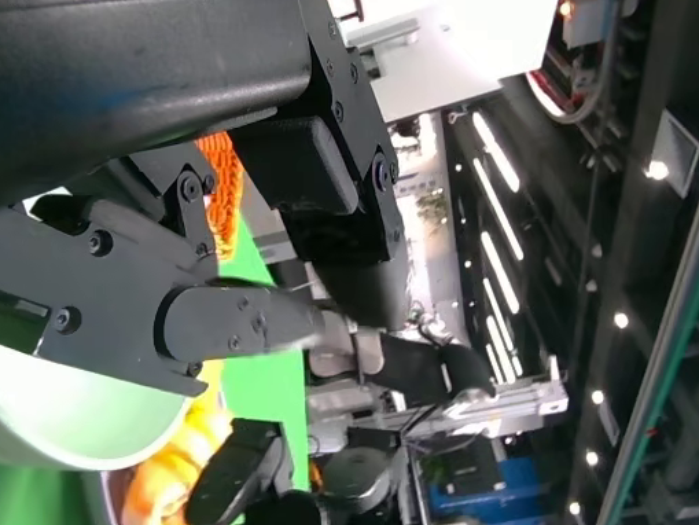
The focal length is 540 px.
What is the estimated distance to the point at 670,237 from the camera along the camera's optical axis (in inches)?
164.44

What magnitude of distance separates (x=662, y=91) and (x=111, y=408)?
413.6 centimetres

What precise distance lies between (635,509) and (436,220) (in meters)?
3.579

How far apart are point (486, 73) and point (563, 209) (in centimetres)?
401.0

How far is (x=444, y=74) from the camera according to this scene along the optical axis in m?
1.386

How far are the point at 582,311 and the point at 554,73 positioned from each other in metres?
2.317

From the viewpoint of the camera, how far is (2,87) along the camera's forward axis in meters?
0.063

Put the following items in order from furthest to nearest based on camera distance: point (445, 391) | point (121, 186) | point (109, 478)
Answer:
point (445, 391) > point (109, 478) > point (121, 186)

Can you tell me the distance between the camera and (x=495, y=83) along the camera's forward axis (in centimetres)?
131.1

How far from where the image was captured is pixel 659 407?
4601mm

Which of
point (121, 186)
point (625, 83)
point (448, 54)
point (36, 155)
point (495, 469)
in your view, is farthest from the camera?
point (625, 83)

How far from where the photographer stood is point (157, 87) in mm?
79

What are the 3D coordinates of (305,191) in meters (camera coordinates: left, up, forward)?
(0.011, 0.018, 0.136)

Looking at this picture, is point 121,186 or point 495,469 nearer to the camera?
point 121,186

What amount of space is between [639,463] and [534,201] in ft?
8.804

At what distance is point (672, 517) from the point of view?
487.9 cm

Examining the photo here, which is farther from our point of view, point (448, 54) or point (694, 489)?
point (694, 489)

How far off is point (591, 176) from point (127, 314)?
5.278m

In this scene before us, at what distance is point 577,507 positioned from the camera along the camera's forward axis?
5.733 meters

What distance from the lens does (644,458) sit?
17.017ft

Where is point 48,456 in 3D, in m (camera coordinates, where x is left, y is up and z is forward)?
(0.095, -0.061, 0.167)

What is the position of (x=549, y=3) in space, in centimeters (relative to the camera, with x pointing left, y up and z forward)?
(-78.8, 101.8, 209.7)

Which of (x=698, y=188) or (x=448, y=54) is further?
(x=698, y=188)
